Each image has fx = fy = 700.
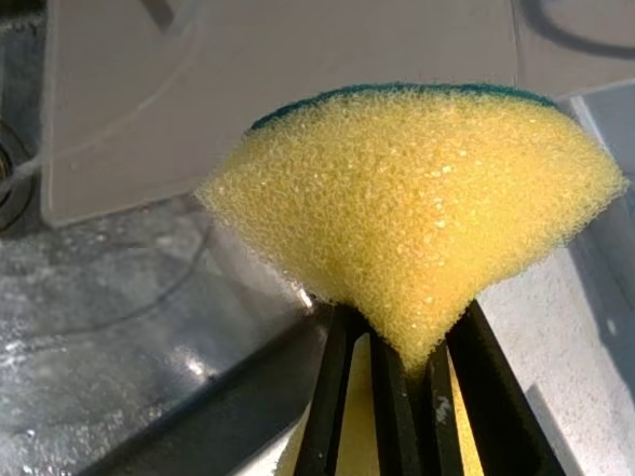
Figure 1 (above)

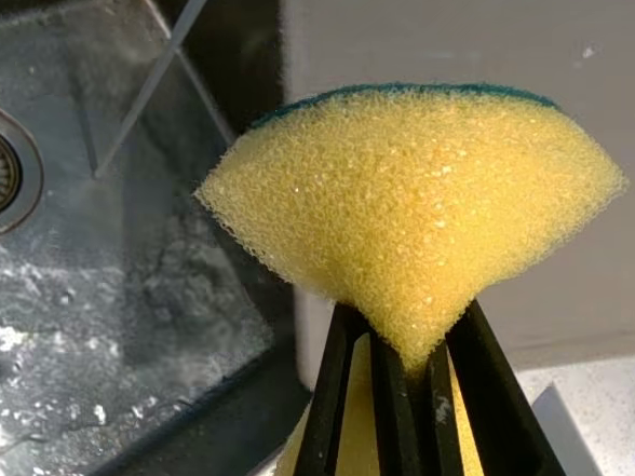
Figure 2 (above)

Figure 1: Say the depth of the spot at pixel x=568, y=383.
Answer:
47.4 cm.
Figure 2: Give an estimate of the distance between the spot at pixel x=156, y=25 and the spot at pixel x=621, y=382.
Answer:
Roughly 42.1 cm.
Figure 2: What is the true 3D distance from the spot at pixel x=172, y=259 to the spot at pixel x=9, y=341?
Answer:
roughly 11.8 cm
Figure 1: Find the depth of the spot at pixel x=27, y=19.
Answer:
Somewhere near 49.5 cm.
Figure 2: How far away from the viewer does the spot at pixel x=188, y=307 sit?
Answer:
Close to 48.8 cm.
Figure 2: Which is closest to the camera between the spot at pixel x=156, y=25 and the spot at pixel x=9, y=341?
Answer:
The spot at pixel x=9, y=341.
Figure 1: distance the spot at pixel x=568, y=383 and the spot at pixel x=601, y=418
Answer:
4.6 cm or so.
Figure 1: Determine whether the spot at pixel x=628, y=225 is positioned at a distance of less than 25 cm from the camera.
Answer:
no
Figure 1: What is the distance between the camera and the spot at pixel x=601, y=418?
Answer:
I'd estimate 49.0 cm.
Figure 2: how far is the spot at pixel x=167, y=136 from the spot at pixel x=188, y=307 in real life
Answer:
Estimated: 12.2 cm.
